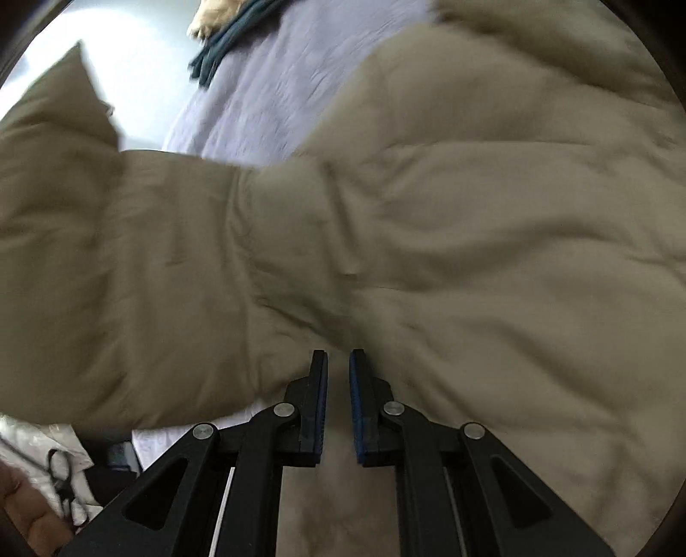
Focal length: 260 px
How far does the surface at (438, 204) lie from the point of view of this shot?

Approximately 9.2 cm.

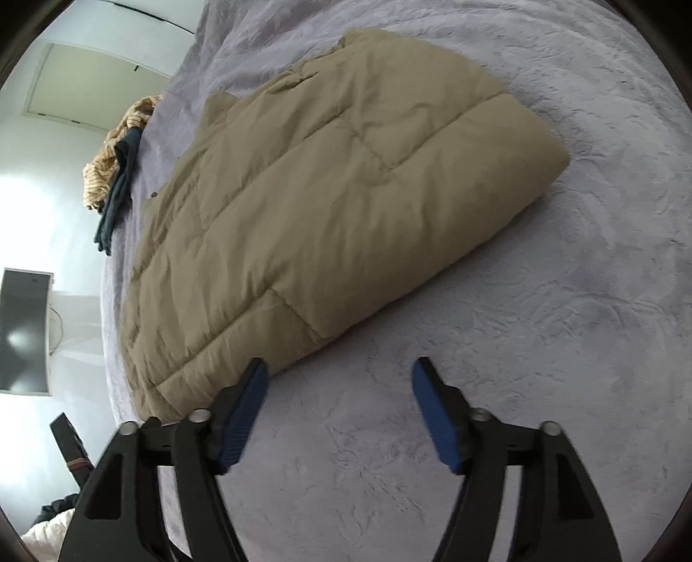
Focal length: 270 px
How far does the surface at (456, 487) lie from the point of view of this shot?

Approximately 12.7 cm.

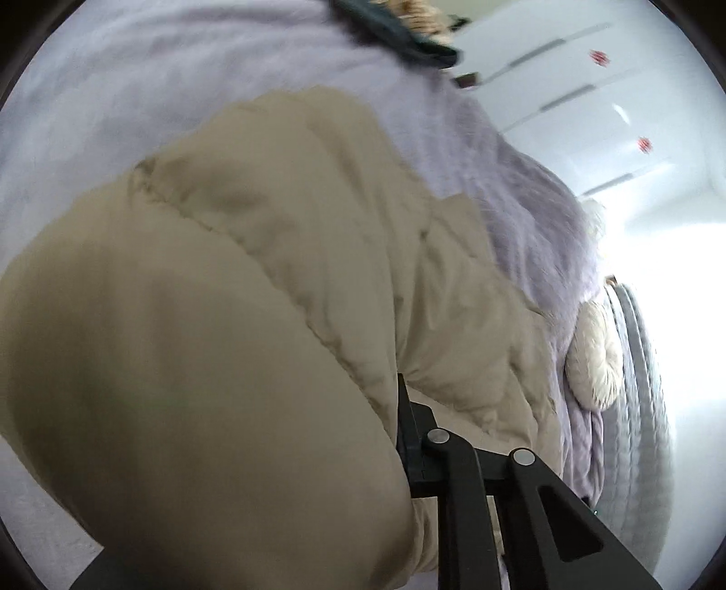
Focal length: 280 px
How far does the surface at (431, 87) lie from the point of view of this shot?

Approximately 44.7 cm.

